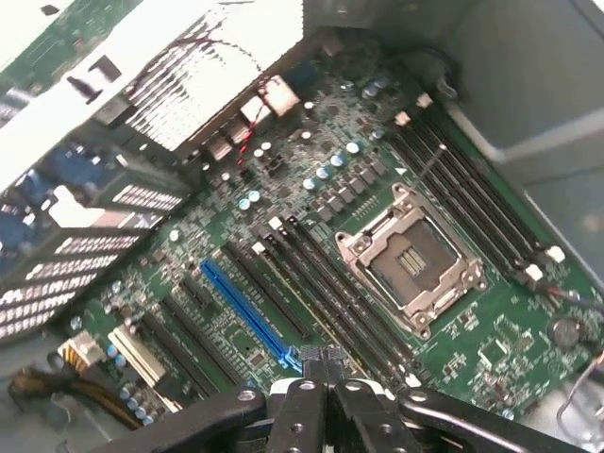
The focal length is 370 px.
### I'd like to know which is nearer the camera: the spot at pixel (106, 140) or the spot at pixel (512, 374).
The spot at pixel (106, 140) is the nearer one.

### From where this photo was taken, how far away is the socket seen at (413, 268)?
Approximately 27.5cm.

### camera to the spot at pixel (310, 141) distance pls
Approximately 27.6cm.

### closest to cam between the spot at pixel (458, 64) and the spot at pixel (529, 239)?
The spot at pixel (458, 64) is closer to the camera.

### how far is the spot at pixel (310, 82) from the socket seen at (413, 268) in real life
Somewhere around 15.8cm.

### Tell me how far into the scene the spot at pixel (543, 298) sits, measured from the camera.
27.6cm.

